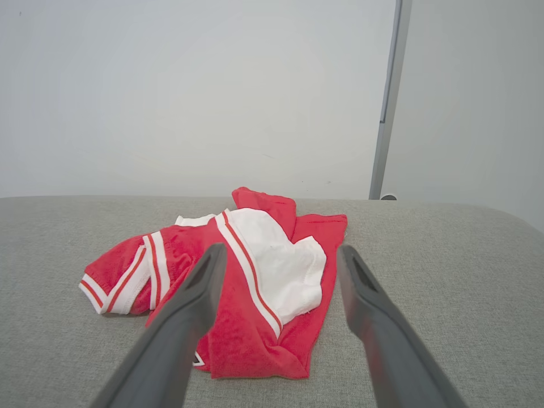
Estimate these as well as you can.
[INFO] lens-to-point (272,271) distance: 26 cm.
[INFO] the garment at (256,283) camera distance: 24 cm.
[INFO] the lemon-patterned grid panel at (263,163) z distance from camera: Not in this picture.
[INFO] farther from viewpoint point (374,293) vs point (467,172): Point (467,172).
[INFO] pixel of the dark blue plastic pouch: Not in this picture.
